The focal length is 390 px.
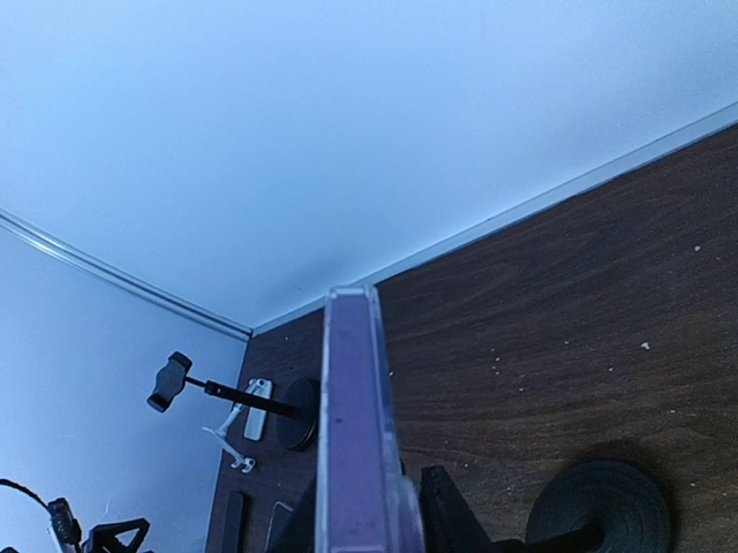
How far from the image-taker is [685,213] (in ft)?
0.80

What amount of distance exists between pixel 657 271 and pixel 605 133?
0.464 feet

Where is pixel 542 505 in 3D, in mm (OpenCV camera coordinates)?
(124, 171, 237)

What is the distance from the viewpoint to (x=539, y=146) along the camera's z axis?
34.1 centimetres

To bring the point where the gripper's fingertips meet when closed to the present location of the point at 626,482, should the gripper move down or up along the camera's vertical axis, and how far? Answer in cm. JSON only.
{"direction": "down", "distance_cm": 8.0}

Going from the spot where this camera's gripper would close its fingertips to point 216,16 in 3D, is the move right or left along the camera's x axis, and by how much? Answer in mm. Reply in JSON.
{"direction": "left", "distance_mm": 138}

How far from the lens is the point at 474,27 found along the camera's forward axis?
0.26 meters

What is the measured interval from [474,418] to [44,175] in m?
0.72

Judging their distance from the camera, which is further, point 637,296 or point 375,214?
point 375,214

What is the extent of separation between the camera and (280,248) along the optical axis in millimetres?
567

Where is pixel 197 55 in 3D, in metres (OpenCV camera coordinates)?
(-0.166, -0.205, 0.302)

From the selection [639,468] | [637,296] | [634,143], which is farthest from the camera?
[634,143]

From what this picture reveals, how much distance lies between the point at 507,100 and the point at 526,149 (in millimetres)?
59

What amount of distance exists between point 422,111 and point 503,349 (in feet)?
0.75

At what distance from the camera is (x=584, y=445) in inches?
9.50

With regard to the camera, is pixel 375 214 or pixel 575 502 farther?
pixel 375 214

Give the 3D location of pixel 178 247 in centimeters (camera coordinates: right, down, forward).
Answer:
(-33.8, -4.7, 61.5)

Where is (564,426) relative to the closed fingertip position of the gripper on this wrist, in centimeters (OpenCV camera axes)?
(14.3, 6.2, 16.9)

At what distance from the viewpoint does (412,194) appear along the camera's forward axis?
1.416 ft

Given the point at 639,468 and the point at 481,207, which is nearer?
the point at 639,468

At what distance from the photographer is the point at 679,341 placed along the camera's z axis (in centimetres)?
21.6

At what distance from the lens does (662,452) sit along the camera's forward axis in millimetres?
194

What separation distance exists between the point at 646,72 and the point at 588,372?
0.835 ft

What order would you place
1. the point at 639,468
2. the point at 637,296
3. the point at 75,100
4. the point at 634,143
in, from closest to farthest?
the point at 639,468 → the point at 637,296 → the point at 634,143 → the point at 75,100

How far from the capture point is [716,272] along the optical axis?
20.9cm

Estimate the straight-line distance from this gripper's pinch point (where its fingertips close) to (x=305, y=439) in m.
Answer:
0.45

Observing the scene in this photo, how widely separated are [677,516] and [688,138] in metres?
0.31
